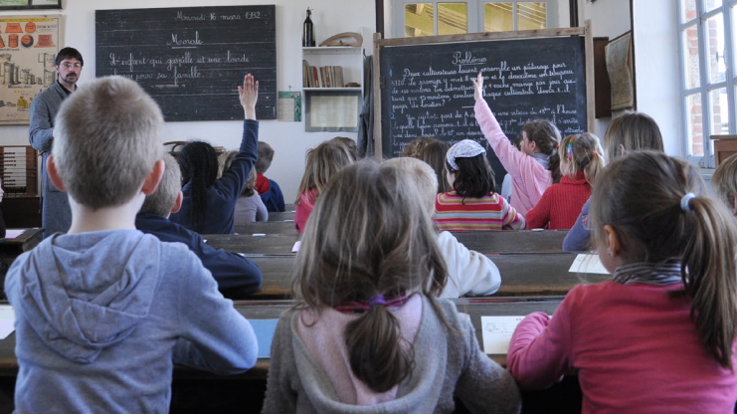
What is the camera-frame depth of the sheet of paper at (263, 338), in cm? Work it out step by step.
Edges: (263, 318), (263, 359)
True span parallel to the image plane ~ 6.6 cm
Span in pixels = 359 - 318 = 41 px
Focal length ~ 770 px
Depth = focal length * true span / span in pixels = 770 * 6.6 / 41 = 124.0 cm
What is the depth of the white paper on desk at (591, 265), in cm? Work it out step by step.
Edges: (567, 270), (610, 272)
True span parallel to the image plane ~ 9.8 cm
Span in pixels = sqrt((610 - 567)**2 + (272 - 270)**2) = 43 px
Depth = focal length * true span / span in pixels = 770 * 9.8 / 43 = 175.5 cm
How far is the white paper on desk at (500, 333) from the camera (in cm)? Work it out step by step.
Edges: (480, 317), (524, 317)
True span parallel to the image plane ~ 7.3 cm
Span in pixels = 524 - 480 = 44 px
Depth = focal length * true span / span in pixels = 770 * 7.3 / 44 = 127.8 cm
